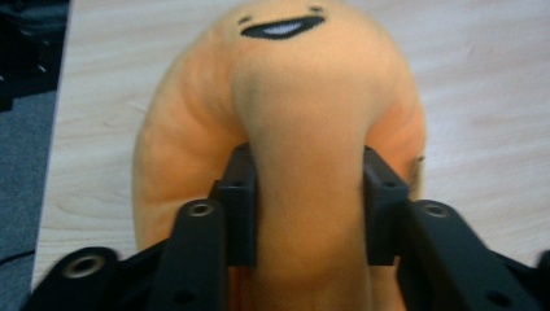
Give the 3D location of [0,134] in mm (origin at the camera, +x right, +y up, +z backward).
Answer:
(-961, 76, -980)

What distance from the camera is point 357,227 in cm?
8.1

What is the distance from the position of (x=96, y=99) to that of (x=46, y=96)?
1137 millimetres

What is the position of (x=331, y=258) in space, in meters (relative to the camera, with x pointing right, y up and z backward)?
(0.016, -0.029, -0.078)

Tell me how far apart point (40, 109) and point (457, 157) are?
1.302m

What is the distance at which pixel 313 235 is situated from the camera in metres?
0.079

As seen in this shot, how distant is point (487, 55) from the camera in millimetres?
213

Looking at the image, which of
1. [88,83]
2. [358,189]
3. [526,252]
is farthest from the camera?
[88,83]

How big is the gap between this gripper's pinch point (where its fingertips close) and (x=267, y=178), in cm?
3.1

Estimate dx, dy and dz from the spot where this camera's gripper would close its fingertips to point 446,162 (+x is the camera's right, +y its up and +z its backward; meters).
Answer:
(0.097, 0.003, -0.059)

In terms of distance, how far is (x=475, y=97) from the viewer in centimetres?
19.5

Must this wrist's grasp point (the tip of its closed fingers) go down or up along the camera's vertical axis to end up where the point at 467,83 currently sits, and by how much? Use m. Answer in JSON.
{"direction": "up", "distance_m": 0.059}

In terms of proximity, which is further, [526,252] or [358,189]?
[526,252]

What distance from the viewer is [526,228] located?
154 millimetres

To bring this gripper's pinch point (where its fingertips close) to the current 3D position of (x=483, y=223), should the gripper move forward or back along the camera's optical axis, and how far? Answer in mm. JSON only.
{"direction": "forward", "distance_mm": 42}

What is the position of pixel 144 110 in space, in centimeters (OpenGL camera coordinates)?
(-9.0, 3.1, -19.3)

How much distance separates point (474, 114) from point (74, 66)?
29.2cm

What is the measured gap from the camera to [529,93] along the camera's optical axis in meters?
0.196

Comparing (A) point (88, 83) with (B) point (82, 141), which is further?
(A) point (88, 83)

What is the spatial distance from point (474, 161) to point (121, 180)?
0.712ft

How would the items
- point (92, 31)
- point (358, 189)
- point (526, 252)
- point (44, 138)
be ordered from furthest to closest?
1. point (44, 138)
2. point (92, 31)
3. point (526, 252)
4. point (358, 189)

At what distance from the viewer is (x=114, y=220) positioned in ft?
0.523

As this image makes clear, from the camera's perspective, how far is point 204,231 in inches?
2.56

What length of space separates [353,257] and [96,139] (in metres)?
0.179

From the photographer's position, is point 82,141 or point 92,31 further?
point 92,31

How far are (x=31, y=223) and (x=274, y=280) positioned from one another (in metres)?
1.070

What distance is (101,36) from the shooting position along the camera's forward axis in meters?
0.228
